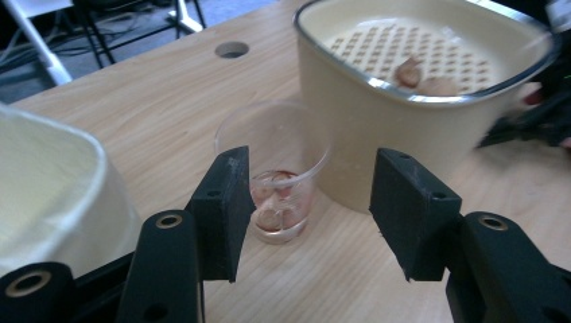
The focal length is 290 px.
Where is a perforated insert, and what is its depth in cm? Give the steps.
Location: (375, 47)
Edges: (331, 40), (492, 66)
Apparent size = sqrt((492 - 331)^2 + (66 - 40)^2) = 163 px
True size ≈ 11.6 cm
Depth = focal length * true size / apparent size = 290 * 11.6 / 163 = 20.6 cm
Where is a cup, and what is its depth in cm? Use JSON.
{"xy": [282, 132], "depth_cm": 30.7}
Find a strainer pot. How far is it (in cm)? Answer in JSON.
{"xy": [482, 46], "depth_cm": 21.5}
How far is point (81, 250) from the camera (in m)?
0.085
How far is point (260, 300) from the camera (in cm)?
20.2
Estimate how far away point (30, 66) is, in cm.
148.3
